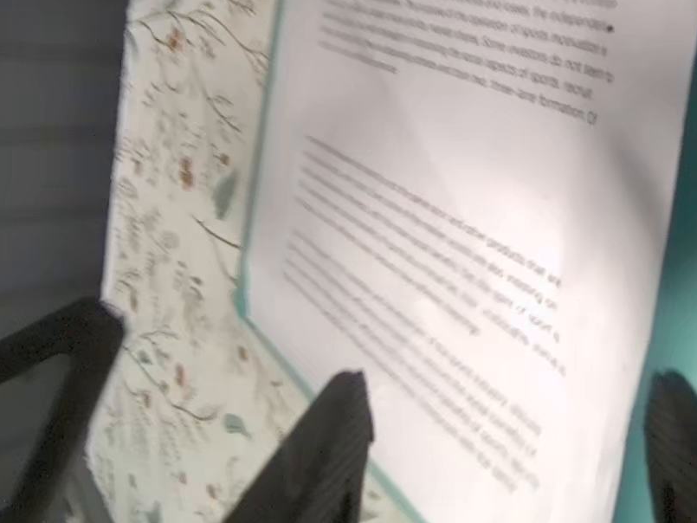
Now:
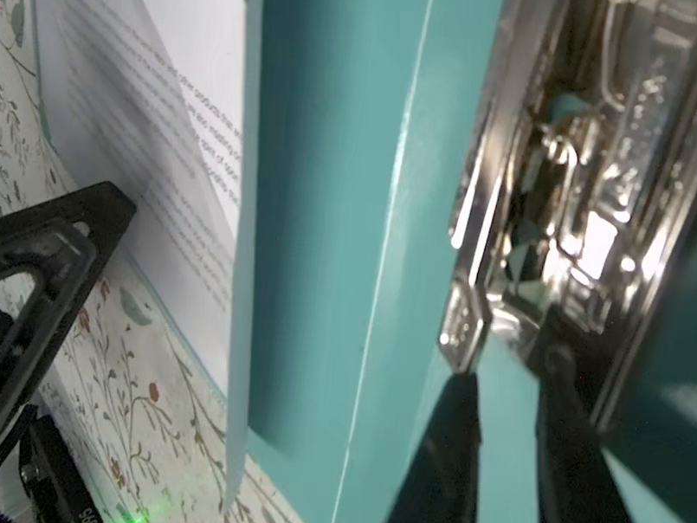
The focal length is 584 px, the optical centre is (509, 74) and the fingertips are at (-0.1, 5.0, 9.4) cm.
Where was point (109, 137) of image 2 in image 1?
[342, 303]
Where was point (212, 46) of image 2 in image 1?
[522, 192]
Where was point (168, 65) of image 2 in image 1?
[451, 217]
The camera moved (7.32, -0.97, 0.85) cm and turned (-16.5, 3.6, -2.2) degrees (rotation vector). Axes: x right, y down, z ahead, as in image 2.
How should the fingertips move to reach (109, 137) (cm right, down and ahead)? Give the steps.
Same point in image 1: (342, 303)
Lens distortion: small
Corrected for the turn = (342, 303) rotated by (16.5, -3.6, 2.2) degrees = (308, 120)
Parallax in x = 308 - 109 = 199 px
Pixels from centre = 308 - 509 = -201 px
Depth = (focal length × move right - pixels from centre × move ahead) / parallax = (584 × 7.32 - (-201) × 0.85) / 199 = (4274.88 - (-170.85)) / 199 = 4445.73 / 199 = 22.3 cm
Right of the camera = (x - centre x) × depth / focal length = (109 - 509) × 22.3 / 584 = -15.3 cm
Down from the camera = (y - centre y) × depth / focal length = (137 - 74) × 22.3 / 584 = 2.4 cm
From the fingertips = (right, down, depth) - fingertips = (-15.3, 2.4, 22.3) - (-0.1, 5.0, 9.4) = (-15.2, -2.6, 12.9) cm
Between the fingers? no
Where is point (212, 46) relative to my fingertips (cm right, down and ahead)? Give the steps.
Same point in image 1: (522, 192)
Lens distortion: small
Corrected for the turn = (522, 192) rotated by (16.5, -3.6, 2.2) degrees = (484, 22)
Parallax in x = 484 - 212 = 272 px
Pixels from centre = 484 - 509 = -25 px
Depth = (focal length × move right - pixels from centre × move ahead) / parallax = (584 × 7.32 - (-25) × 0.85) / 272 = (4274.88 - (-21.25)) / 272 = 4296.13 / 272 = 15.8 cm
Right of the camera = (x - centre x) × depth / focal length = (212 - 509) × 15.8 / 584 = -8.0 cm
Down from the camera = (y - centre y) × depth / focal length = (46 - 74) × 15.8 / 584 = -0.8 cm
From the fingertips = (right, down, depth) - fingertips = (-8.0, -0.8, 15.8) - (-0.1, 5.0, 9.4) = (-7.9, -5.8, 6.4) cm
Between the fingers? no
